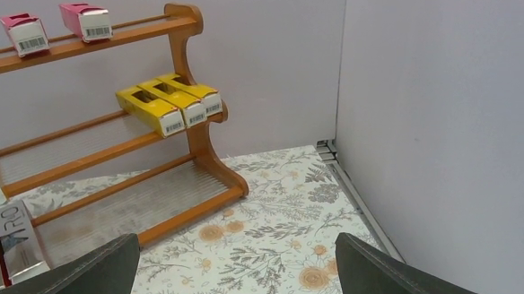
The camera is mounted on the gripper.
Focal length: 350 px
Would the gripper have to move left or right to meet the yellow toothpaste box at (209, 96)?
Left.

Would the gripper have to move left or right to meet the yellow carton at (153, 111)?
Left.

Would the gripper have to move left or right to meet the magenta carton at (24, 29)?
Left.

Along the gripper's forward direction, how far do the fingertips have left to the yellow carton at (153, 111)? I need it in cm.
Approximately 33.8cm.

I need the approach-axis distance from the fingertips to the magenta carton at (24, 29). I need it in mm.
Approximately 315mm.

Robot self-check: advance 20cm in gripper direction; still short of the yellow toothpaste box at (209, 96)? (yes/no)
Yes.

